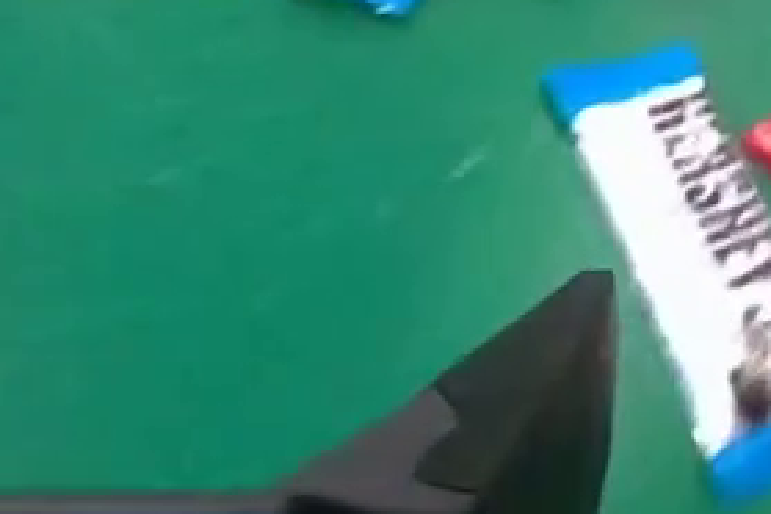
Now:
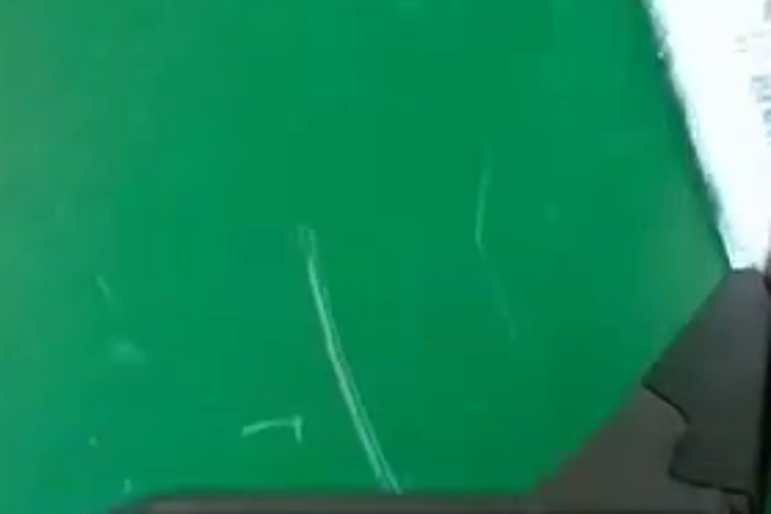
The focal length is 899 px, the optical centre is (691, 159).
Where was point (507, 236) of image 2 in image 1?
hidden
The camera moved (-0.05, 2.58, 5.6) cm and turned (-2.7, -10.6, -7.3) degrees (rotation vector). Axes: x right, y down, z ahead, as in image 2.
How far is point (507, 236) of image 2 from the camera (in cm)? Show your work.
Same point in image 1: hidden, so can't triangulate
Estimated depth ≈ 10.8 cm
